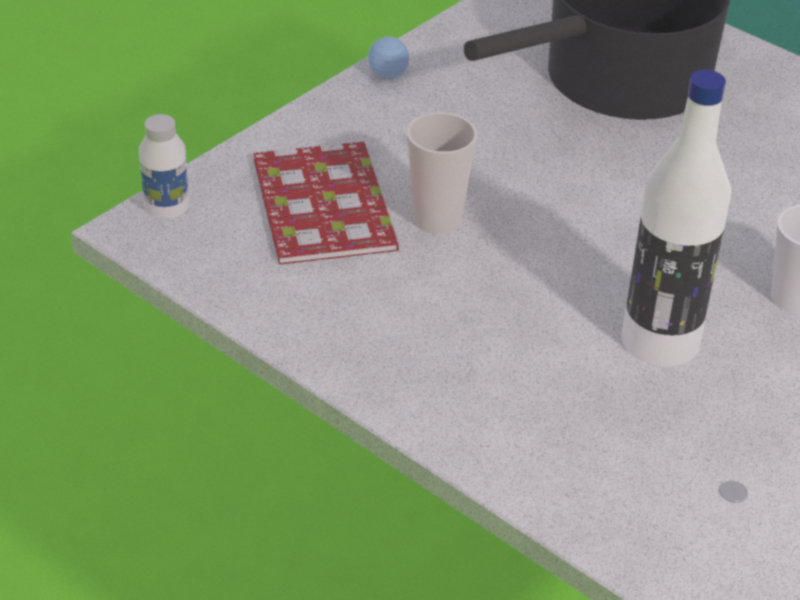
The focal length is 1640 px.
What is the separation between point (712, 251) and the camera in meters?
1.48

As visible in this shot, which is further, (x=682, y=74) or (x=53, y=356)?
(x=53, y=356)

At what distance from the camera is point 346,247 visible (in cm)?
166.2

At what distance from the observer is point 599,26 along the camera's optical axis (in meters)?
1.80

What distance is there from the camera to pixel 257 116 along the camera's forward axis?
9.761 feet

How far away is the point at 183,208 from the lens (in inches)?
67.21

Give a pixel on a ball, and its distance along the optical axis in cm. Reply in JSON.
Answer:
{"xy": [388, 57], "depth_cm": 187.5}

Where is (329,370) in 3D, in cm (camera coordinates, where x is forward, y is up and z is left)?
(154.0, -6.6, 6.6)

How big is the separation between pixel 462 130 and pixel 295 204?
19.3 centimetres

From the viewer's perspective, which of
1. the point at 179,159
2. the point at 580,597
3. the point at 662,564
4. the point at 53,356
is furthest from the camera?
the point at 53,356

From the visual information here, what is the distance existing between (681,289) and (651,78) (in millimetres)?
407

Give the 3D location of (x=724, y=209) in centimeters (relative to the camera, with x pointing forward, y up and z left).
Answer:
(144.9, 8.0, -28.7)

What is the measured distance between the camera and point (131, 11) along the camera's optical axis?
127.14 inches

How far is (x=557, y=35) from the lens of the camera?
178.0 centimetres

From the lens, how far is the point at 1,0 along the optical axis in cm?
324.6

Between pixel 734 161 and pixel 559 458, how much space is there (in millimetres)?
505

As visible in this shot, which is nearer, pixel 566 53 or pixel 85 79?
pixel 566 53

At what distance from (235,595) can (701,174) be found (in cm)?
101.1

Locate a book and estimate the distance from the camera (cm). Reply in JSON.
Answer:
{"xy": [324, 203], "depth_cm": 171.5}
